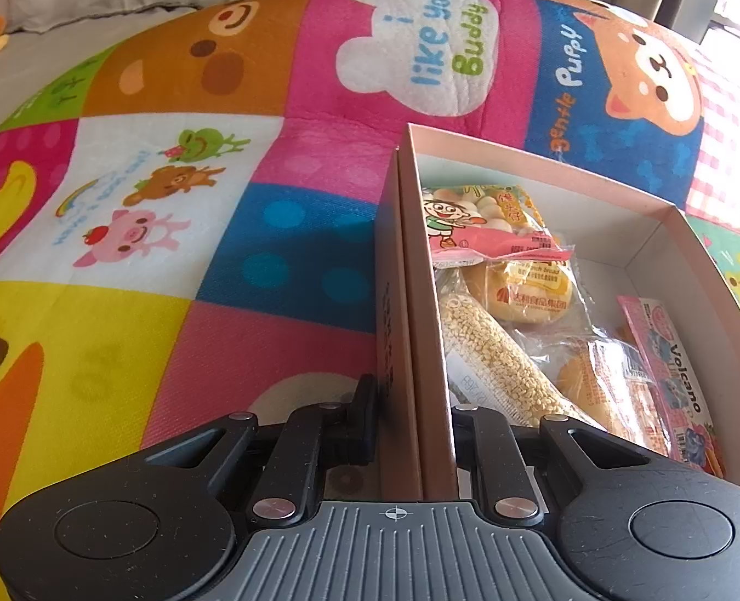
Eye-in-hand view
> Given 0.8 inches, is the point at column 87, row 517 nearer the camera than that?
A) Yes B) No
B) No
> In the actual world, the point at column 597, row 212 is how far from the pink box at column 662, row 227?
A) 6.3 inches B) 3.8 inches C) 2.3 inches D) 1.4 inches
C) 2.3 inches
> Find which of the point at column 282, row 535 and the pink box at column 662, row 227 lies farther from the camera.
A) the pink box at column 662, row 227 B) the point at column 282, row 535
A) the pink box at column 662, row 227
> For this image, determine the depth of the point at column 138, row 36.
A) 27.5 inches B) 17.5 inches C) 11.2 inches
C) 11.2 inches
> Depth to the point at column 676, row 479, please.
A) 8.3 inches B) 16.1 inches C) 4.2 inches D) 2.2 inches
D) 2.2 inches
